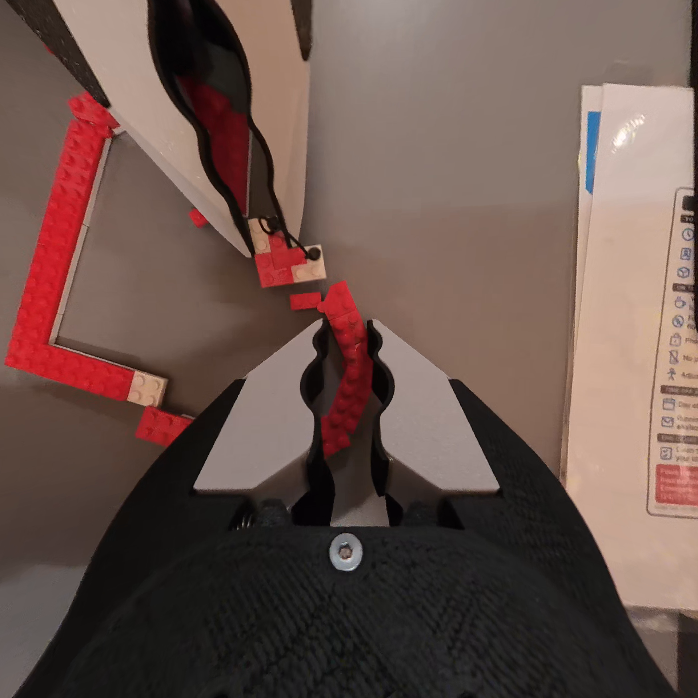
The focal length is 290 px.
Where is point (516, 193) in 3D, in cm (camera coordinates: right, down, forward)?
(9.1, -8.4, 15.8)

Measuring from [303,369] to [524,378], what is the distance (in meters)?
0.128

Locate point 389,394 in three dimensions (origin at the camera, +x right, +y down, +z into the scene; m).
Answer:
(0.013, 0.014, 0.093)

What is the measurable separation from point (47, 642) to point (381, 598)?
0.786ft

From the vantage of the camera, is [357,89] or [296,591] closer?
[296,591]

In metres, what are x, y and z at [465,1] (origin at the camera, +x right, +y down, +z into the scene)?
(0.061, -0.184, 0.155)

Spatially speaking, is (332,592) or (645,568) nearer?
(332,592)

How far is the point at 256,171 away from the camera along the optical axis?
6.15 inches

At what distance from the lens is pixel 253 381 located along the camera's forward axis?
0.095m

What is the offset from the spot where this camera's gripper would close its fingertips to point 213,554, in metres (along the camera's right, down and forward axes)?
(-0.023, 0.049, -0.103)

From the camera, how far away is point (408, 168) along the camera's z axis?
15.7 centimetres

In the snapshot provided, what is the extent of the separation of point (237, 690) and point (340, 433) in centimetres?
11.9

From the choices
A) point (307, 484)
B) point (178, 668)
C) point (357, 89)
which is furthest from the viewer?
point (357, 89)

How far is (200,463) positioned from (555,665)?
7.1cm

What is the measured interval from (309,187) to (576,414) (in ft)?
0.626

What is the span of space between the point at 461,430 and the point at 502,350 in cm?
10.2

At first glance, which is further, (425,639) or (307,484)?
(307,484)

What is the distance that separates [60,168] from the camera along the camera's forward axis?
0.484 ft

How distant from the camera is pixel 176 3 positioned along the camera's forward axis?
14.3 centimetres

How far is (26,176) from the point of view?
154mm

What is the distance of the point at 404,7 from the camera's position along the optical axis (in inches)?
6.09

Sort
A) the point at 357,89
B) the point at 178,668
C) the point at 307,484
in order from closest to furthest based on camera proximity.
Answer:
the point at 178,668, the point at 307,484, the point at 357,89

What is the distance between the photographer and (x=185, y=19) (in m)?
0.149

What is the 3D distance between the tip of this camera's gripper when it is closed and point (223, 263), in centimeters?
7.5

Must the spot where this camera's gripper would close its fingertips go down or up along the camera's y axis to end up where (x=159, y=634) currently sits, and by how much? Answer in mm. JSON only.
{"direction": "down", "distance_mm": 54}

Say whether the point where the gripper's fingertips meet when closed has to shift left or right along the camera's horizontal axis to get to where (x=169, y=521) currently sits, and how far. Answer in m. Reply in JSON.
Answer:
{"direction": "left", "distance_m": 0.035}

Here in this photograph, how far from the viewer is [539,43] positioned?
15.6 cm
